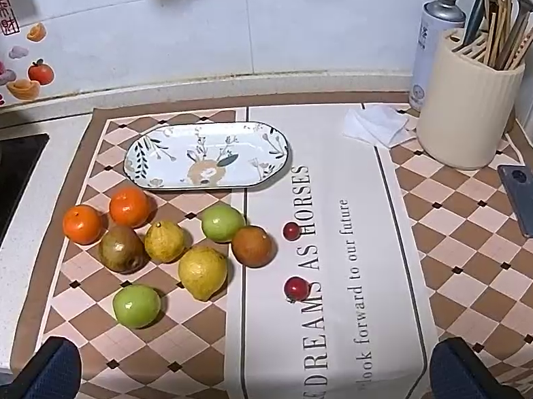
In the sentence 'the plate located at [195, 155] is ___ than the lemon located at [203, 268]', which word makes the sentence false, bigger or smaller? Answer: smaller
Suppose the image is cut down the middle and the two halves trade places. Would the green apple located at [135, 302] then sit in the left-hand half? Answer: no
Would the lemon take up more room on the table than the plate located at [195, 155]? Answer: no
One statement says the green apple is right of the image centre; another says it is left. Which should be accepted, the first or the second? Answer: the second
